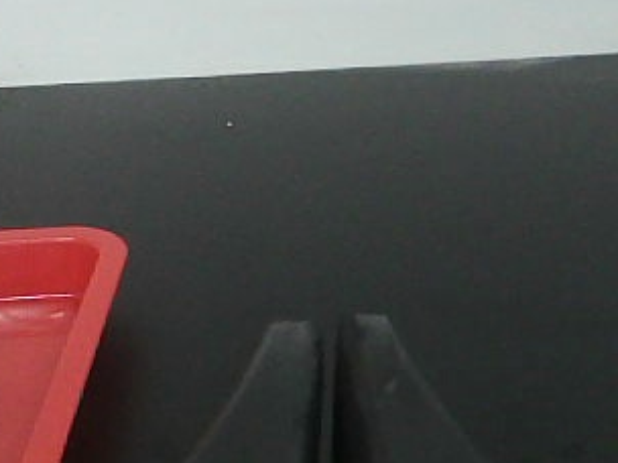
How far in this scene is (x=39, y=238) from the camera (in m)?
0.529

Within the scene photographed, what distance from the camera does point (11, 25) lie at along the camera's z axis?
858 millimetres

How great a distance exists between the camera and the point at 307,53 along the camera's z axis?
87.1 cm

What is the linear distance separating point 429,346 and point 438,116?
311mm

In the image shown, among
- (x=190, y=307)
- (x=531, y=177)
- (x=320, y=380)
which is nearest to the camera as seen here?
(x=320, y=380)

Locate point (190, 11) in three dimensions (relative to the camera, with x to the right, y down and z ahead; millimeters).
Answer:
(-102, -190, 853)

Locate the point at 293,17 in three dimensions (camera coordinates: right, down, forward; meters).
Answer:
(-0.013, -0.185, 0.857)

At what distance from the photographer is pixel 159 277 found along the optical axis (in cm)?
54.8

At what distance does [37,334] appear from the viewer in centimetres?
50.2

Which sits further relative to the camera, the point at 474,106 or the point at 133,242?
the point at 474,106

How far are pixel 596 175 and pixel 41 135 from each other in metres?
0.408

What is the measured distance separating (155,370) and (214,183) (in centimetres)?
21.1

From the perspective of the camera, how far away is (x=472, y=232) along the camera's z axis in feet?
1.877

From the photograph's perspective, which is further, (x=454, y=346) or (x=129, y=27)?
(x=129, y=27)

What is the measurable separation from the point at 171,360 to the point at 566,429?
17.9 centimetres

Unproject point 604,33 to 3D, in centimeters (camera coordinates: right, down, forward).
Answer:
(26.0, -17.4, 86.8)

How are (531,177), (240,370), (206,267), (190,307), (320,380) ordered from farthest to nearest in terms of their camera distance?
(531,177) → (206,267) → (190,307) → (240,370) → (320,380)

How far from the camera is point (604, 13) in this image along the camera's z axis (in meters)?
0.861

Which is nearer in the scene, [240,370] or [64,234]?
[240,370]

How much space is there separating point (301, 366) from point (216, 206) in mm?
527

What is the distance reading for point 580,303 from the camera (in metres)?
0.499

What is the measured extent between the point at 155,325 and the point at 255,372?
0.408 metres

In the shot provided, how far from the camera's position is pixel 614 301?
1.629 feet
